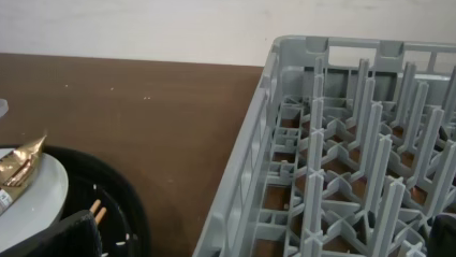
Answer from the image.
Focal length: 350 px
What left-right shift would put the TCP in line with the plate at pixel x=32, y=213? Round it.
My estimate is 21 cm to the left.

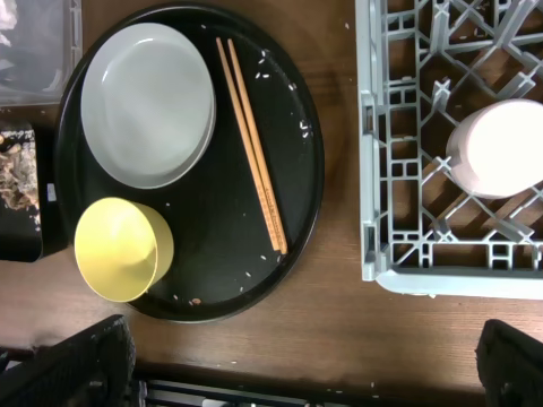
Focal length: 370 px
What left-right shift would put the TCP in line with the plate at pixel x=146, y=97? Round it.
My estimate is 19 cm to the left.

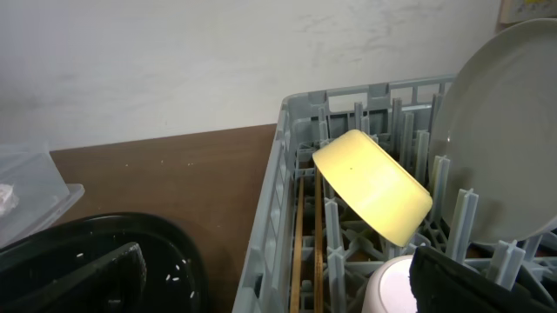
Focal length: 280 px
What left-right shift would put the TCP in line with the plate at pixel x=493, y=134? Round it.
My estimate is 21 cm to the right.

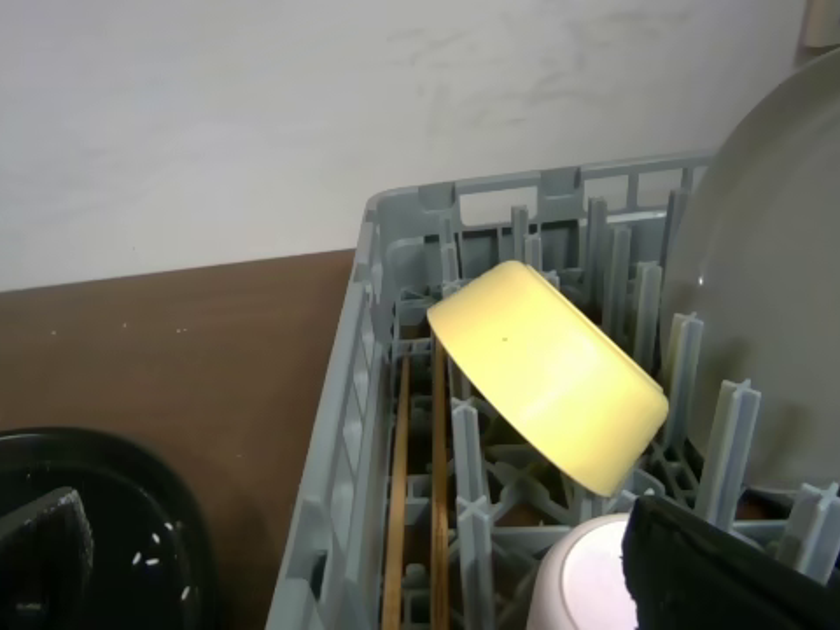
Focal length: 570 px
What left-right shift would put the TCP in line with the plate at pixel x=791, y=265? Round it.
My estimate is 21 cm to the right.

